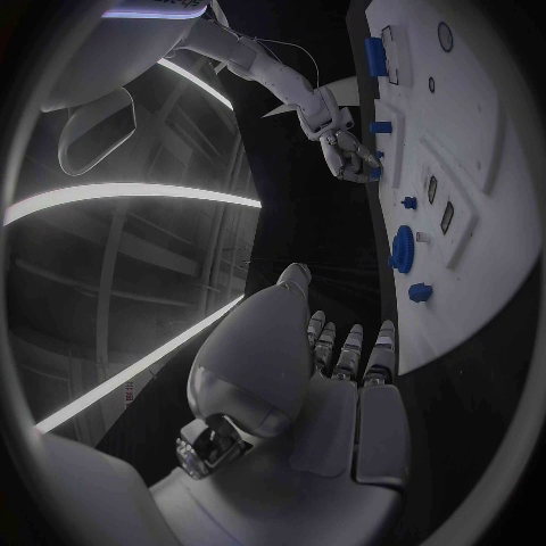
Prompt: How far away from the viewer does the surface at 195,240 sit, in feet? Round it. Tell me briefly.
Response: About 8 feet from the camera.

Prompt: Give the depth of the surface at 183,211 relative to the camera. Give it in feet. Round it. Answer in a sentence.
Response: It's roughly 7 feet from the lens.

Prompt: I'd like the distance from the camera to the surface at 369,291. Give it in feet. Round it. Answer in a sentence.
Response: I'd estimate 3 feet.

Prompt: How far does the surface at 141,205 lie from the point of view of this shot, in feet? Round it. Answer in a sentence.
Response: Its depth is about 5 feet.

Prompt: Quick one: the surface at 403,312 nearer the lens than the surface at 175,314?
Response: yes

